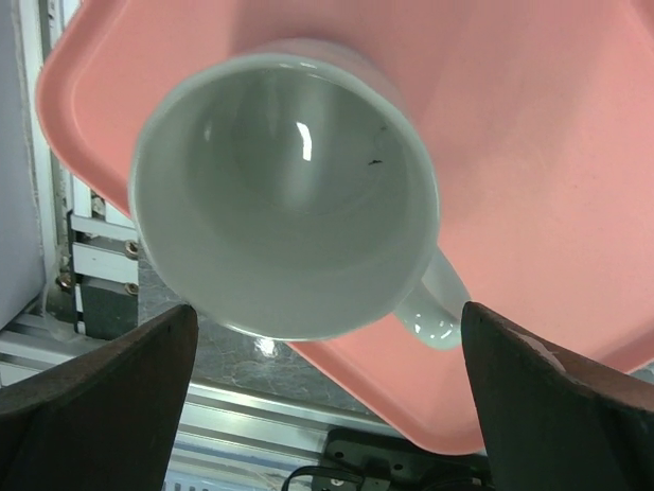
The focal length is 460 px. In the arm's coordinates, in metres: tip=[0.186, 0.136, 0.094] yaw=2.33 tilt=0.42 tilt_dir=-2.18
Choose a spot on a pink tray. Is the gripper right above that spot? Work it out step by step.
Pink tray: at (604, 174)
Spot straight below the gripper: (327, 307)
Error right in the image: about 0.118 m
Error up in the image: about 0.023 m
Image right, in the arm's axes = (cos(yaw), sin(yaw)) = (cos(2.33), sin(2.33)) = (-0.688, 0.725)
Image up, in the arm's axes = (-sin(yaw), cos(yaw)) = (-0.725, -0.688)
Move = error right * image right + error up * image up = 0.118 * (-0.688, 0.725) + 0.023 * (-0.725, -0.688) = (-0.098, 0.070) m
Target = tip + move = (0.186, 0.136) + (-0.098, 0.070) = (0.088, 0.206) m
Length of the move = sqrt((-0.098)^2 + 0.070^2) = 0.120 m
Lined up (within 0.02 m)? 0.120 >= 0.02, so no
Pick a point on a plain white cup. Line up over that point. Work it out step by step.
Plain white cup: at (283, 186)
Spot straight below the gripper: (327, 307)
Error right in the image: about -0.025 m
Error up in the image: about 0.020 m
Image right, in the arm's axes = (cos(yaw), sin(yaw)) = (cos(2.33), sin(2.33)) = (-0.688, 0.725)
Image up, in the arm's axes = (-sin(yaw), cos(yaw)) = (-0.725, -0.688)
Move = error right * image right + error up * image up = -0.025 * (-0.688, 0.725) + 0.020 * (-0.725, -0.688) = (0.003, -0.032) m
Target = tip + move = (0.186, 0.136) + (0.003, -0.032) = (0.189, 0.104) m
Length of the move = sqrt(0.003^2 + (-0.032)^2) = 0.032 m
Already lined up (within 0.02 m)? 0.032 >= 0.02, so no
